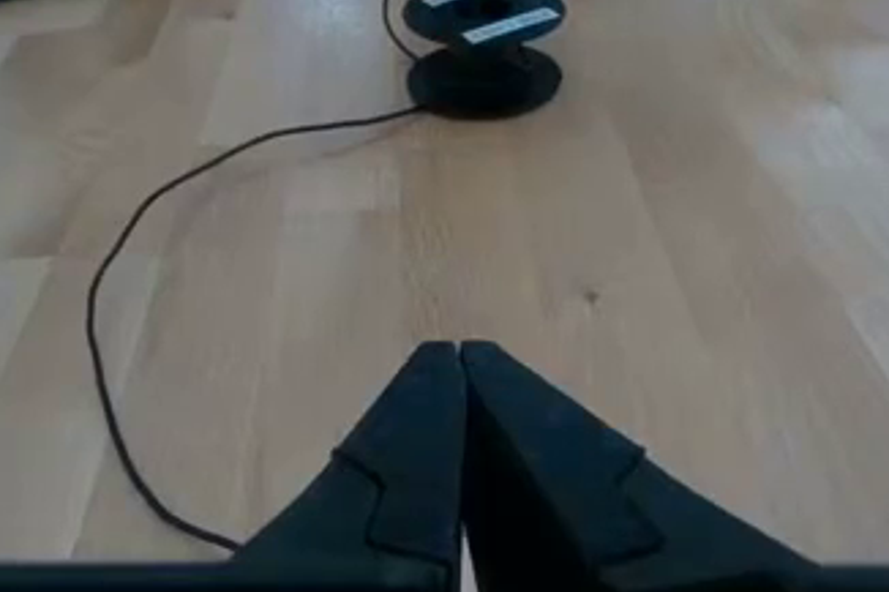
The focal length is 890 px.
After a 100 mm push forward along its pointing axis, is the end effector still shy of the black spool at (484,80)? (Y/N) Y
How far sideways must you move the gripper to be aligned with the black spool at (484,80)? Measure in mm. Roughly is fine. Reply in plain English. For the black spool at (484,80): 34 mm to the right.
